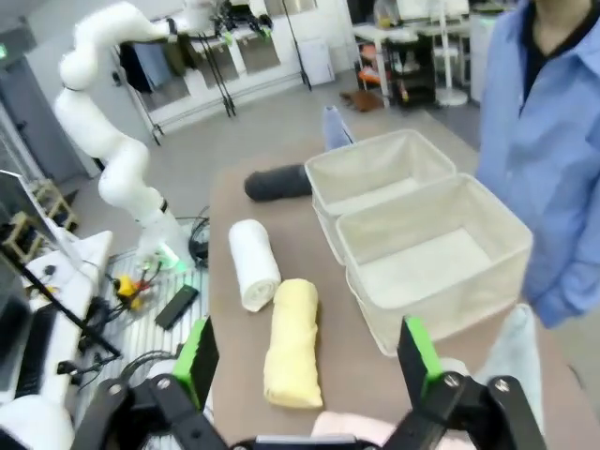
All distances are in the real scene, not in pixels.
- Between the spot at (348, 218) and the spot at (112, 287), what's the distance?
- In the real scene, the spot at (348, 218) and the spot at (112, 287) are separated by 0.861 m, point to point.
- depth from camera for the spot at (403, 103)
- The distance from the camera to the spot at (403, 103) is 2.927 m.
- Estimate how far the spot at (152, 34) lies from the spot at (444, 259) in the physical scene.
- The spot at (444, 259) and the spot at (152, 34) are 0.967 m apart.
